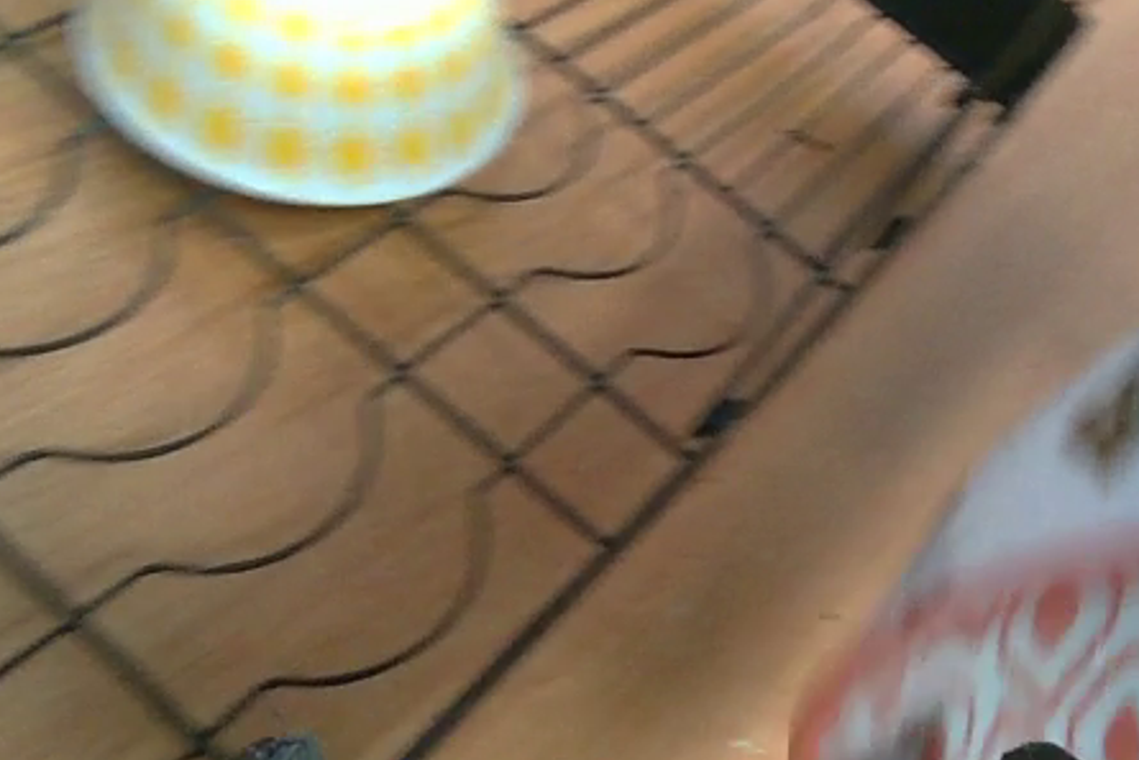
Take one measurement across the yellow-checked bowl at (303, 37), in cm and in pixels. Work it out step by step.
Actual size ≈ 11.4 cm
Edge pixels: (75, 21), (502, 21)
Apparent size = 502 - 75 = 427 px
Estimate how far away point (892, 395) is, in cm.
33.2
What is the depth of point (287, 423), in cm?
25.7
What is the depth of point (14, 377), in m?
0.240
